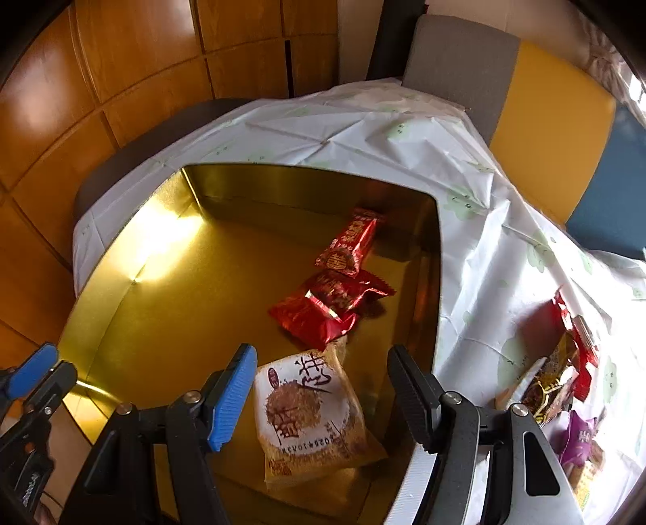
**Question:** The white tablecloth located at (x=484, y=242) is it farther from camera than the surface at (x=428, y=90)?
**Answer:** no

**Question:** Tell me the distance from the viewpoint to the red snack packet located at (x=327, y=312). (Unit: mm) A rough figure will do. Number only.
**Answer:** 151

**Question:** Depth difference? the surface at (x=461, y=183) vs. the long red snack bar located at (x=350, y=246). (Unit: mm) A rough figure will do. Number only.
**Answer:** 76

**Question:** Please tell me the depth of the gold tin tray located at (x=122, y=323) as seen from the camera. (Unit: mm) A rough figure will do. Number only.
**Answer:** 187

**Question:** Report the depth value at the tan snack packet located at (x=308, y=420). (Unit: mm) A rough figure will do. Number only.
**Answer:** 122

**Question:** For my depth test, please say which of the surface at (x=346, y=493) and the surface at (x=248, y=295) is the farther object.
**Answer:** surface at (x=248, y=295)

